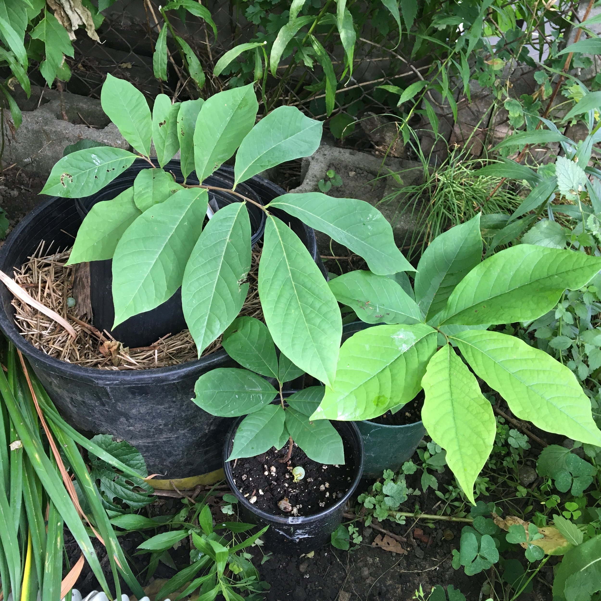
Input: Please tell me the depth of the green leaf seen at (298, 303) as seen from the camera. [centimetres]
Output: 65.4
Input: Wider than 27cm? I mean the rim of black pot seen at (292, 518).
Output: No.
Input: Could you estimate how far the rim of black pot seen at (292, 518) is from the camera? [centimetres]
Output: 83.5
